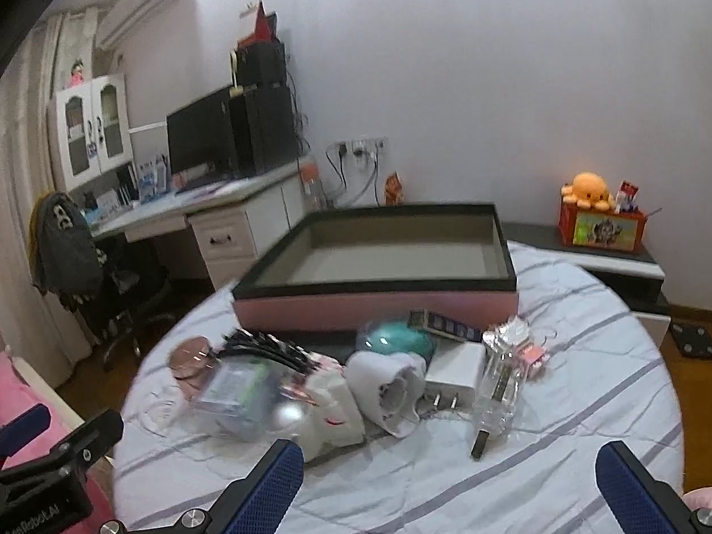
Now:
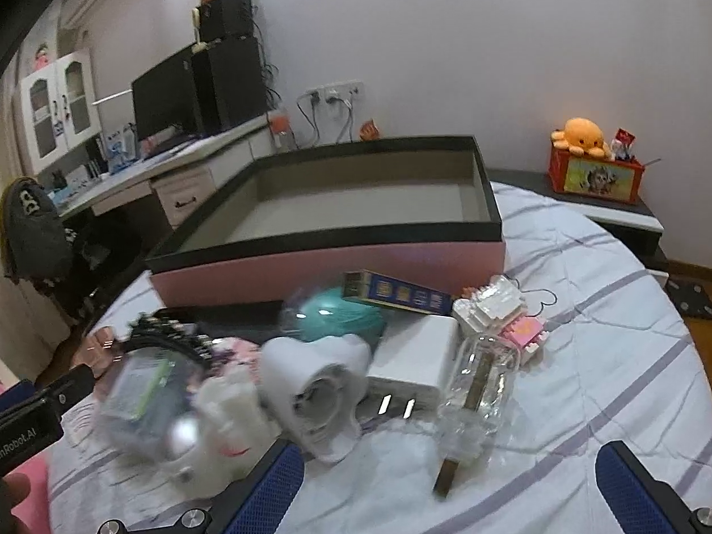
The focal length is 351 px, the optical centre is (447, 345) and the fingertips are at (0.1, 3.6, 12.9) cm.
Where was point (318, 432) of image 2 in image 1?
[389, 418]
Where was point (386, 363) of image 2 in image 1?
[437, 373]
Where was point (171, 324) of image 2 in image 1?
[266, 337]
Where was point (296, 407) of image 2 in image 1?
[380, 396]
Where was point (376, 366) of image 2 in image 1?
[430, 374]
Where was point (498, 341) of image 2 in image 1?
[515, 357]
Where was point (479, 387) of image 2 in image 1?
[502, 388]
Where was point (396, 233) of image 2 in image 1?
[438, 284]
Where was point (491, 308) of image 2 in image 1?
[509, 338]
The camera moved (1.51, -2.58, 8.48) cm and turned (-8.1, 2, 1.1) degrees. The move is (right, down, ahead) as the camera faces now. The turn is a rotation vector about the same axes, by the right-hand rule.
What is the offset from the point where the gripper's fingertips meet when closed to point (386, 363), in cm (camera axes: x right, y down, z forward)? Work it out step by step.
Same point in image 1: (437, 373)
Lens distortion: small
Without the rotation = (437, 373) rotated by (8.1, -2, -1.1) degrees = (425, 324)
Parallax in x = 425 - 386 = 39 px
Pixels from centre = 425 - 447 = -22 px
Depth = (focal length * move right - pixels from centre * move ahead) / parallax = (351 * 1.51 - (-22) * 8.48) / 39 = (530.01 - (-186.56)) / 39 = 716.57 / 39 = 18.4 cm
Right of the camera = (x - centre x) * depth / focal length = (386 - 447) * 18.4 / 351 = -3.2 cm
Down from the camera = (y - centre y) * depth / focal length = (363 - 345) * 18.4 / 351 = 0.9 cm
From the fingertips = (right, down, depth) - fingertips = (-3.2, 0.9, 18.4) - (0.1, 3.6, 12.9) = (-3.3, -2.7, 5.5) cm
Would the fingertips close on that exact spot? no
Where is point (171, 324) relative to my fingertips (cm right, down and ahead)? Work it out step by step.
Same point in image 1: (266, 337)
Lens distortion: too large to triangulate
Depth ~ 16.6 cm
Right of the camera ~ -17.1 cm
Down from the camera ~ -1.3 cm
From the fingertips = (right, down, depth) - fingertips = (-17.1, -1.3, 16.6) - (0.1, 3.6, 12.9) = (-17.2, -4.9, 3.7) cm
Would the fingertips close on that exact spot? no
